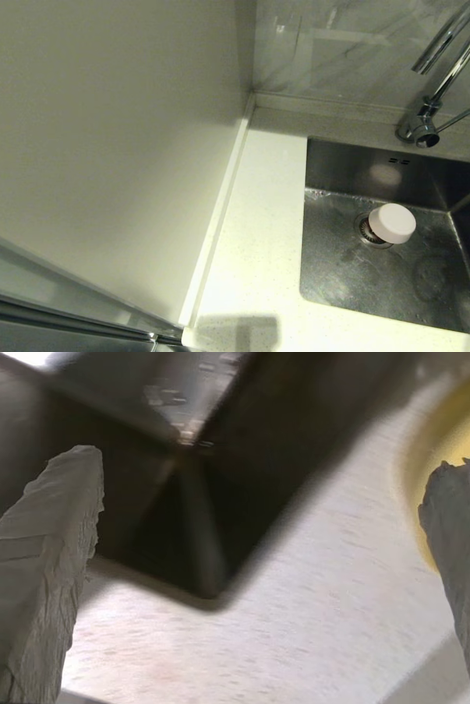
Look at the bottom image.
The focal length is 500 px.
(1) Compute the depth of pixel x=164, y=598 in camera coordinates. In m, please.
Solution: 0.316 metres from the camera.
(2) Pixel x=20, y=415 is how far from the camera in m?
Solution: Close to 0.380 metres.
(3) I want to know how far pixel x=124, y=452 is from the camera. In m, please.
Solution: That's 0.425 metres.
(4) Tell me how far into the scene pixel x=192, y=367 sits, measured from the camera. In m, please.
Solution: I'd say 0.447 metres.
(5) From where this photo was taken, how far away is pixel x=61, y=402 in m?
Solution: I'd estimate 0.427 metres.
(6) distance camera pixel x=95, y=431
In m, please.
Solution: I'd estimate 0.424 metres.
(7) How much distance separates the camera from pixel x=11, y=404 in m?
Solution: 0.383 metres or so.
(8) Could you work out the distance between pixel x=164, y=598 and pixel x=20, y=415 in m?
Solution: It's about 0.191 metres.
